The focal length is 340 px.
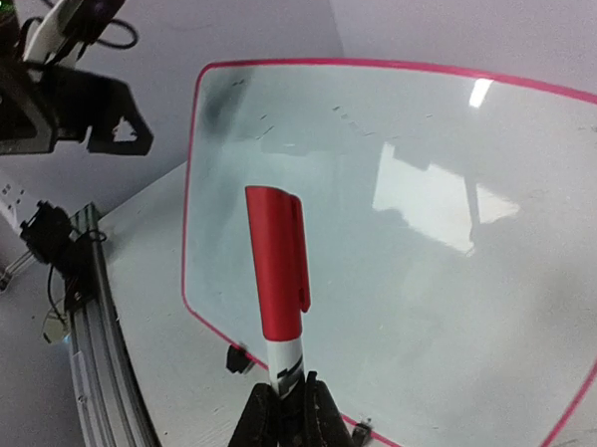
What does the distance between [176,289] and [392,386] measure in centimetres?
35.2

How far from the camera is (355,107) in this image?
8.84 inches

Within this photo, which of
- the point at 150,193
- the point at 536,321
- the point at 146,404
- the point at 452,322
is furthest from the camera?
the point at 150,193

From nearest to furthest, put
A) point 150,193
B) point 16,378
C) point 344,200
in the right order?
point 344,200 < point 16,378 < point 150,193

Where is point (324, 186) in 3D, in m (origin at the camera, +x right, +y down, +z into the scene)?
(0.019, -0.027, 0.253)

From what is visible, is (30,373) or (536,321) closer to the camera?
(536,321)

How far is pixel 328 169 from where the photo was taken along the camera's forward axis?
0.248m

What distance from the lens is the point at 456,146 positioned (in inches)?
7.51

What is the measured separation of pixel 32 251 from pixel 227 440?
44.5cm

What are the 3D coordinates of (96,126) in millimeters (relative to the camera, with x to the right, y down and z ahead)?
(-175, -84, 254)

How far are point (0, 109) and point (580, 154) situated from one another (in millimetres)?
352

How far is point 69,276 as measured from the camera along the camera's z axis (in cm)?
52.9

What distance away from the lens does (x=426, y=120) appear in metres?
0.199

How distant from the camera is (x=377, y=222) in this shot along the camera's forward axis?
0.234 metres

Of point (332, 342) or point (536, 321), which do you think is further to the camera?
point (332, 342)

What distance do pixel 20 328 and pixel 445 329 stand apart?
728 millimetres

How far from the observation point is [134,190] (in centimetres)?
73.9

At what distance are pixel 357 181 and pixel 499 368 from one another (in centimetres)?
16.7

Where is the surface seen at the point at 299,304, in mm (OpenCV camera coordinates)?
(0, 21, 89)

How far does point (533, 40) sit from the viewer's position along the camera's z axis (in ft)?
1.326

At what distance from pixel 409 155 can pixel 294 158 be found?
9.1 centimetres

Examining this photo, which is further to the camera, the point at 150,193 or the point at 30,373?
the point at 150,193

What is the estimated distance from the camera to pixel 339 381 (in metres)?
0.282
